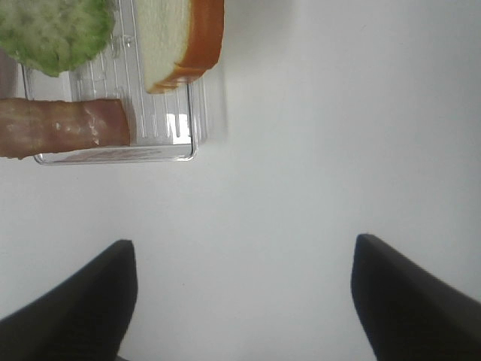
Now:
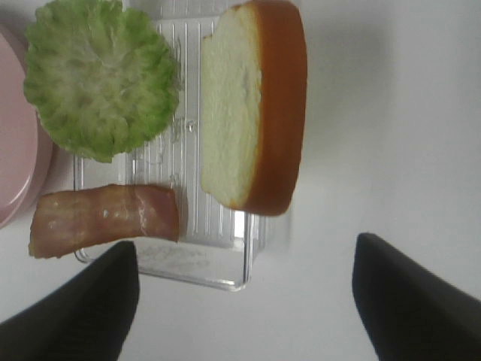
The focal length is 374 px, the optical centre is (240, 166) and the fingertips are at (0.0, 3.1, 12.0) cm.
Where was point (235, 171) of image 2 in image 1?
[175, 35]
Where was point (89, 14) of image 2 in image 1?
out of view
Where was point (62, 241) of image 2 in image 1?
[22, 145]
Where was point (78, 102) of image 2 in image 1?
[21, 20]
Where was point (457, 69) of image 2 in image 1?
out of view
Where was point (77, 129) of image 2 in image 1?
[23, 43]
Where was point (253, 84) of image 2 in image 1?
out of view
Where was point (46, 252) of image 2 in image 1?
[9, 152]
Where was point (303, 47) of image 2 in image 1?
out of view
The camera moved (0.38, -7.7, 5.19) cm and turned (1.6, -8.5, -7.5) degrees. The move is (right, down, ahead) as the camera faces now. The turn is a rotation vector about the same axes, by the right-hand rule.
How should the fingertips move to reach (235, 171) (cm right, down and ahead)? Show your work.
Match in image 1: (175, 35)
Lens distortion: small
With the camera's turn undone = (175, 35) rotated by (-1.6, 8.5, 7.5) degrees = (248, 44)
Parallax in y = 44 − 171 = -127 px
Pixels from centre = 44 − 166 = -122 px
Depth = (focal length × move down − pixels from centre × move ahead) / parallax = (374 × (-7.7) − (-122) × 5.19) / (-127) = (-2879.8 − (-633.18)) / (-127) = -2246.62 / (-127) = 17.7 cm
Right of the camera = (x − centre x) × depth / focal length = (235 − 240) × 17.7 / 374 = -0.2 cm
Down from the camera = (y − centre y) × depth / focal length = (171 − 166) × 17.7 / 374 = 0.2 cm
From the fingertips = (right, down, depth) − fingertips = (-0.2, 0.2, 17.7) − (0.0, 3.1, 12.0) = (-0.2, -2.9, 5.7) cm
Would closing now pinch that exact spot? no
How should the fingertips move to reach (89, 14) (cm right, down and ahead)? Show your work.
Match in image 1: out of view, so can't triangulate
Depth ≈ 25.3 cm
Right of the camera ≈ -10.1 cm
Down from the camera ≈ -10.1 cm
From the fingertips = (right, down, depth) − fingertips = (-10.1, -10.1, 25.3) − (0.0, 3.1, 12.0) = (-10.1, -13.2, 13.3) cm
Would closing now pinch that exact spot? no
